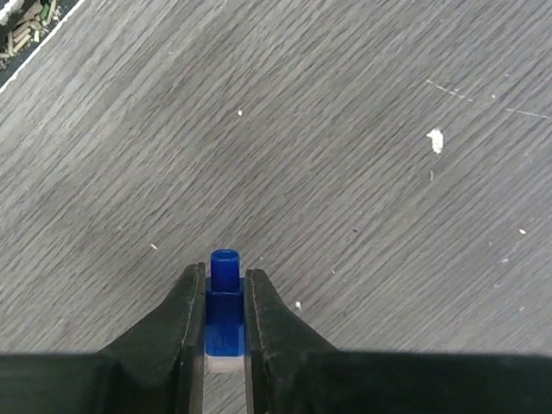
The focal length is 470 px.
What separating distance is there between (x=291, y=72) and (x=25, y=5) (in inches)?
3.29

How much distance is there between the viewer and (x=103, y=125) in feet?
0.479

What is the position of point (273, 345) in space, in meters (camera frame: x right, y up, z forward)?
(0.000, -0.025, 0.083)

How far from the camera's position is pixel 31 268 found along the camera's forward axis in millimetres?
155

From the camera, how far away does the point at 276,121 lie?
0.159 m

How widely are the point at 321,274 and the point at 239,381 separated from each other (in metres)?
0.056

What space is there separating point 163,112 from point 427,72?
9.1 centimetres

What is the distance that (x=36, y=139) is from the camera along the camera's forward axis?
143mm

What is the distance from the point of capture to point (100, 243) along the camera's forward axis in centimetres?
15.8

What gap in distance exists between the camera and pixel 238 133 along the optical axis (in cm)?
15.7

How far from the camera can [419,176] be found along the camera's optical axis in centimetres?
17.8

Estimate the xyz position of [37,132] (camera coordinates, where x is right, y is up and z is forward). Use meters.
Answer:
(-0.076, 0.024, 0.142)

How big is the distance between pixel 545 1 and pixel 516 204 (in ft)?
0.238

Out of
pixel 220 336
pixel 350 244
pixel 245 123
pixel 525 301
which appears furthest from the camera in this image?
pixel 525 301

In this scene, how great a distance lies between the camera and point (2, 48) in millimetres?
134

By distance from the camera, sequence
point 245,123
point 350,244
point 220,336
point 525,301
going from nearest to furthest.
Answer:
point 220,336 < point 245,123 < point 350,244 < point 525,301

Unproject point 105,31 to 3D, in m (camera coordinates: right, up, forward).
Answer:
(-0.052, 0.053, 0.138)

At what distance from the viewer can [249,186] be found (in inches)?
6.45

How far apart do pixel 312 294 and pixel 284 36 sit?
0.095m

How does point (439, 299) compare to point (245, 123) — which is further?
point (439, 299)

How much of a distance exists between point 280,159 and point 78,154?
0.222 ft

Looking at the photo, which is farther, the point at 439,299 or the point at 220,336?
the point at 439,299

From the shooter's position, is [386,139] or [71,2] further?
[386,139]
